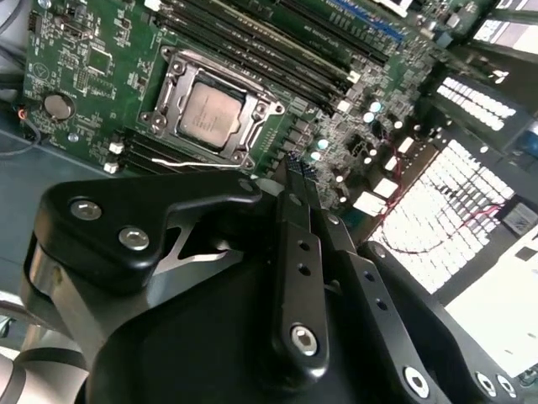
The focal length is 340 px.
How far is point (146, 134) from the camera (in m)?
0.28
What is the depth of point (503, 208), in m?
0.16
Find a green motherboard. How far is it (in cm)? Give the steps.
Pixel: (232, 83)
Edges: (26, 104), (414, 104)
Size in the image = 414 - 26 = 388 px
Real size ≈ 31.3 cm
Depth = focal length × real size / size in the image = 340 × 31.3 / 388 = 27.4 cm
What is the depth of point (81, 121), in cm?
27.8
